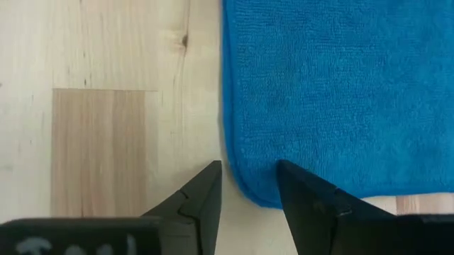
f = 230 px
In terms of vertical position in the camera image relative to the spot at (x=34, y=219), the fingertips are further up.
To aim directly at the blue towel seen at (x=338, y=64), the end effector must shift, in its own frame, up.
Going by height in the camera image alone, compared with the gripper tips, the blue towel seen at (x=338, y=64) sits higher.
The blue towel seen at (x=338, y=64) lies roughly 76 millimetres from the fingertips.
